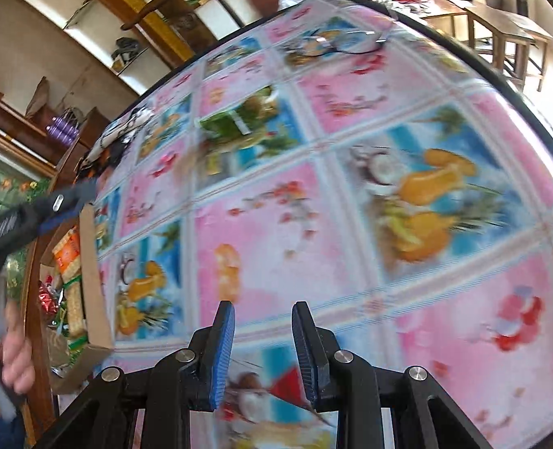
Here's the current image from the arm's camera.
**What is the depth value of the spot at pixel [251, 85]?
A. 12.8 inches
B. 22.7 inches**
A

**Do you think the spot at pixel [217, 61] or the spot at pixel [78, 243] is closer to the camera?
A. the spot at pixel [217, 61]
B. the spot at pixel [78, 243]**
B

**Camera distance of the spot at pixel [134, 317]?
A. 9.2 inches
B. 15.2 inches**
A

**Let me know the depth of the spot at pixel [203, 123].
A. 10.6 inches
B. 4.9 inches
C. 2.3 inches
D. 22.8 inches**
A

**How far is the spot at pixel [312, 220] from me, looking through this camera?
A. 4.1 inches
B. 14.4 inches
C. 2.2 inches
D. 7.6 inches**
D

